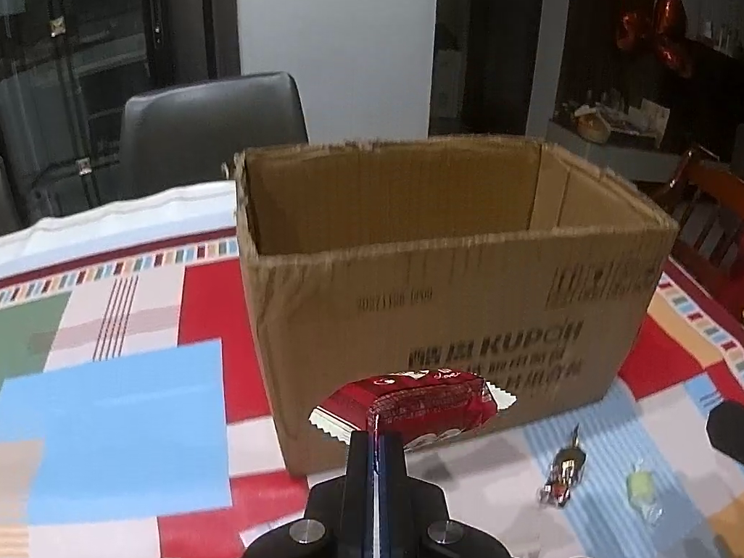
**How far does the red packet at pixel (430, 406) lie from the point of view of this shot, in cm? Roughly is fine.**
13cm

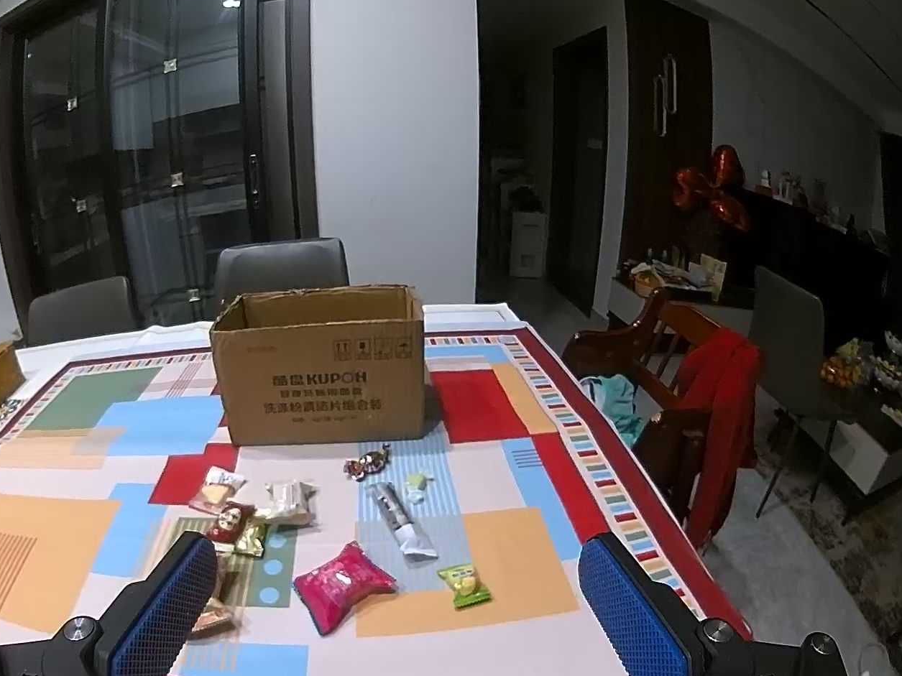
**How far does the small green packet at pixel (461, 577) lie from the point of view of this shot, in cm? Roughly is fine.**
34cm

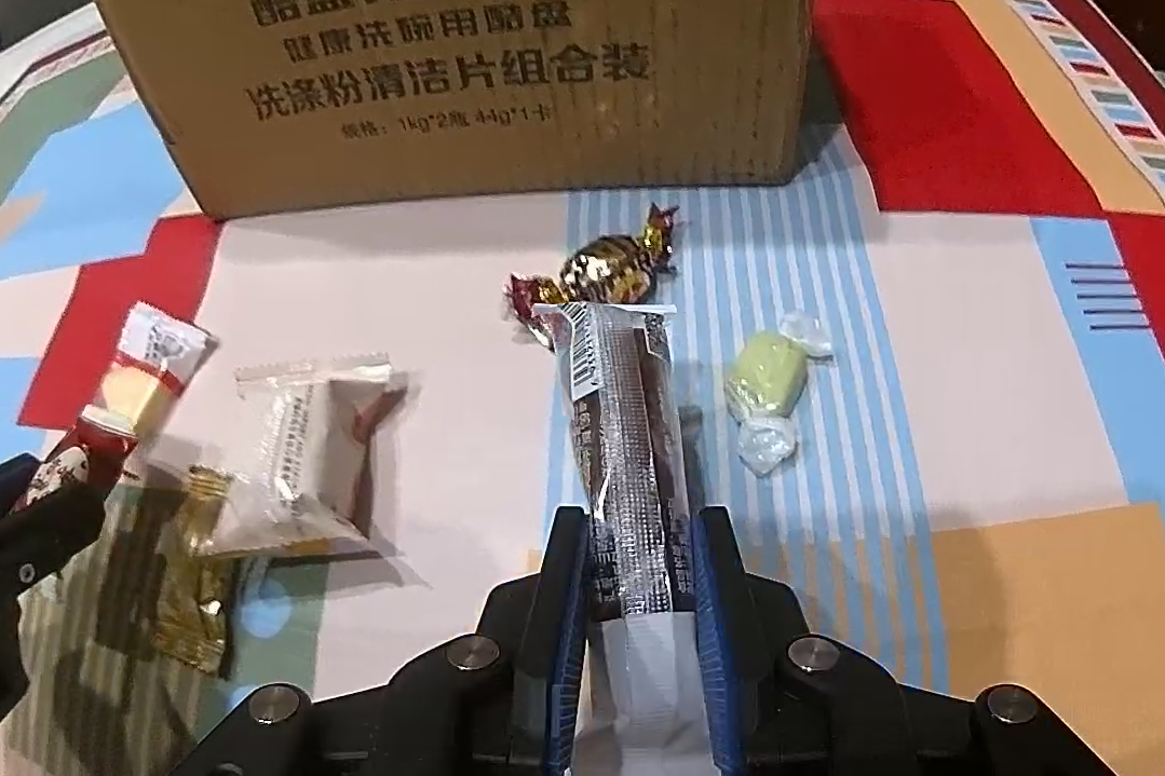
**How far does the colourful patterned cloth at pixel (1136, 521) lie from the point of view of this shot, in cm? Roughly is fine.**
15cm

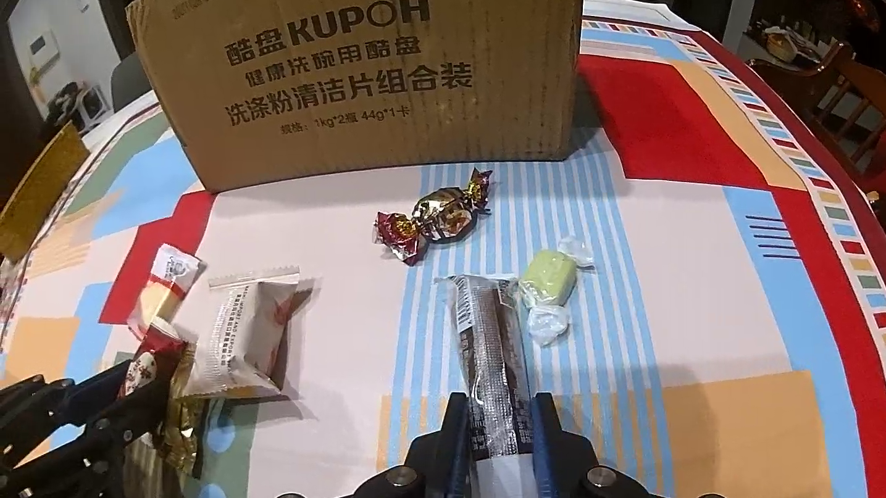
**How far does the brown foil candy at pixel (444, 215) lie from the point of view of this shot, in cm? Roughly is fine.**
16cm

